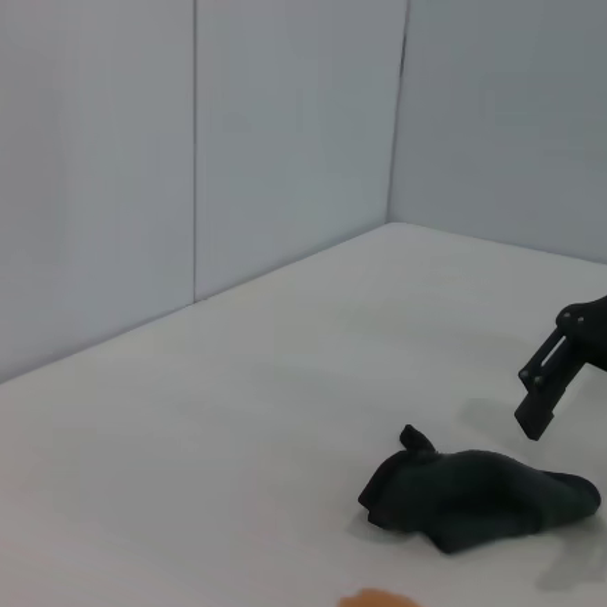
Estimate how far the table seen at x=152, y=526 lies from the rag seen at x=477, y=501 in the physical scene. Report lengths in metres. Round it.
around 0.18 metres
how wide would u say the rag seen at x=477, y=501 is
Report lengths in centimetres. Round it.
around 6 centimetres
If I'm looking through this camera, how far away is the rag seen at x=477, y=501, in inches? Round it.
around 19 inches
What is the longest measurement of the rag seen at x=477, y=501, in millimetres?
around 112 millimetres
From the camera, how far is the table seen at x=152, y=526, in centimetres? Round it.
around 47 centimetres
